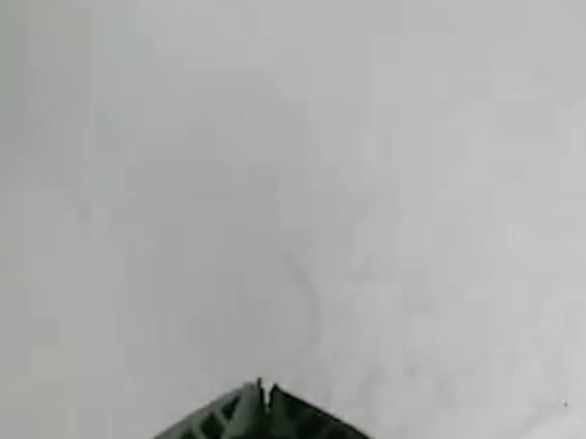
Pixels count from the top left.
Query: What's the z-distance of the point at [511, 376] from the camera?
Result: 35.6 centimeters
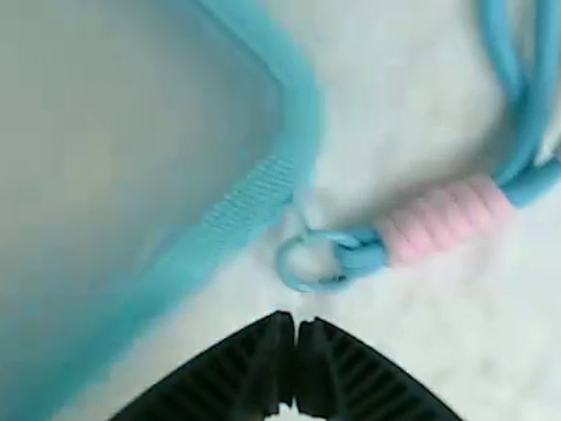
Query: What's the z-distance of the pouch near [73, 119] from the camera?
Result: 18.1 centimeters
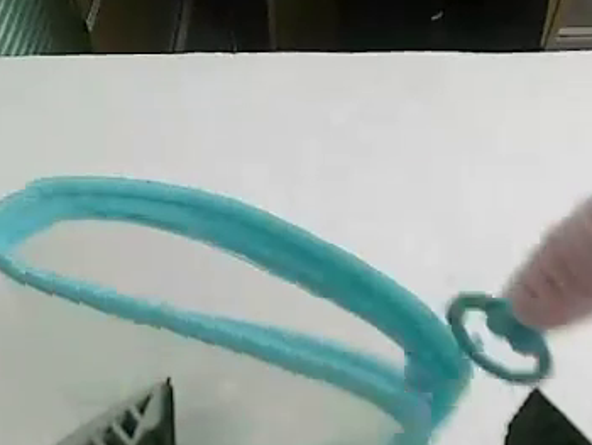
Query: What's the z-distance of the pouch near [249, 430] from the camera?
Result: 38.0 centimeters
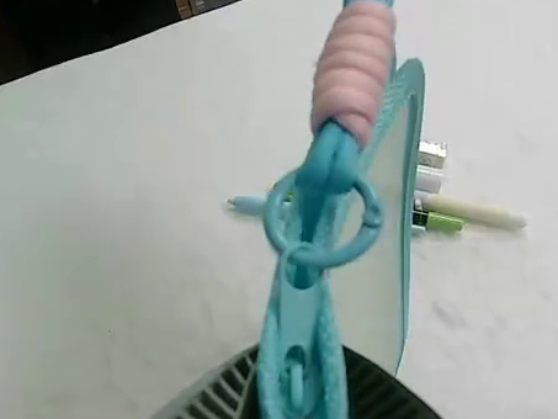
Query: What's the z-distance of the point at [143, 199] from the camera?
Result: 43.0 centimeters
